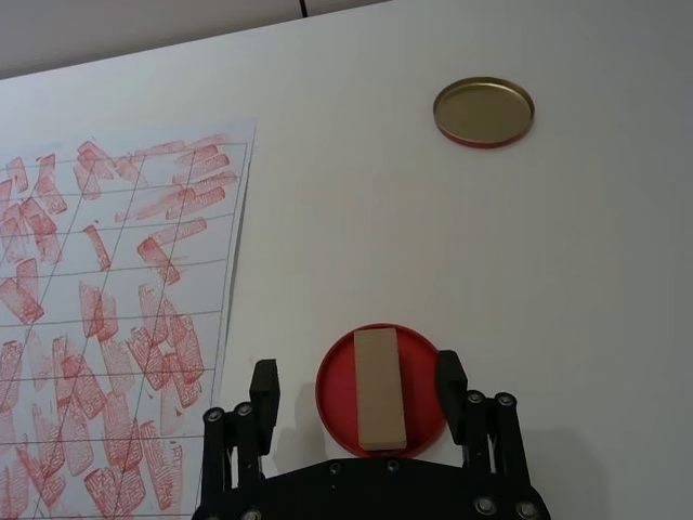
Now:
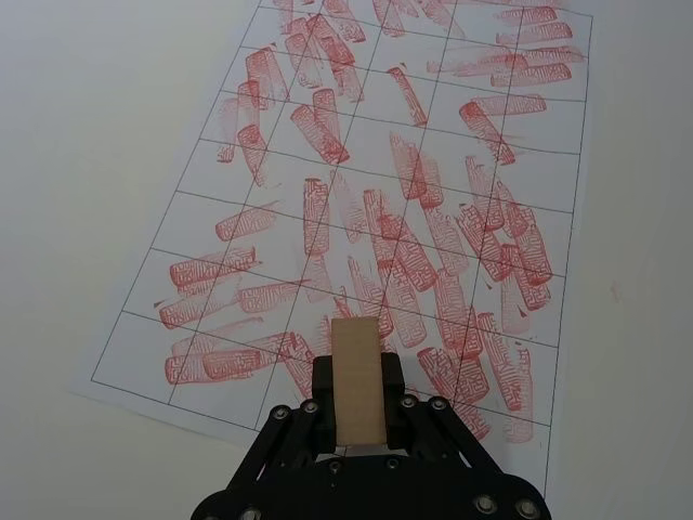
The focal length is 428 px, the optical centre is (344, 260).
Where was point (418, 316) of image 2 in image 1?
[87, 443]
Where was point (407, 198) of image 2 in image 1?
[87, 336]
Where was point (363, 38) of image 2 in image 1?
[65, 208]
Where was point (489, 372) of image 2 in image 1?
[147, 477]
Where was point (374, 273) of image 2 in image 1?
[53, 413]
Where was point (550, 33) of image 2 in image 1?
[213, 164]
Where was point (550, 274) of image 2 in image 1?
[202, 370]
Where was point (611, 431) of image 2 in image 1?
hidden
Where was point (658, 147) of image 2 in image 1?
[294, 234]
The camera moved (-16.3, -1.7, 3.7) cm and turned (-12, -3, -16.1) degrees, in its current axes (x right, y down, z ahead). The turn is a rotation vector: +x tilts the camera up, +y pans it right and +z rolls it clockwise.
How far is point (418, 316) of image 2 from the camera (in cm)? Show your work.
Match in image 1: (87, 443)
Lens distortion: small
With the camera's turn undone = (87, 443) rotated by (12, 3, 16.1) degrees = (102, 274)
Disparity in x = 102 − 418 = -316 px
Pixels from centre = 102 − 344 = -242 px
Depth = (focal length × move right − pixels from centre × move ahead) / disparity = (428 × (-16.3) − (-242) × 3.7) / (-316) = (-6976.4 − (-895.4)) / (-316) = -6081 / (-316) = 19.2 cm
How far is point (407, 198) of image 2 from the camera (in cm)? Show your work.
Match in image 1: (87, 336)
Lens distortion: small
With the camera's turn undone = (87, 336) rotated by (12, 3, 16.1) degrees = (118, 177)
Disparity in x = 118 − 407 = -289 px
Pixels from centre = 118 − 344 = -226 px
Depth = (focal length × move right − pixels from centre × move ahead) / disparity = (428 × (-16.3) − (-226) × 3.7) / (-289) = (-6976.4 − (-836.2)) / (-289) = -6140.2 / (-289) = 21.2 cm
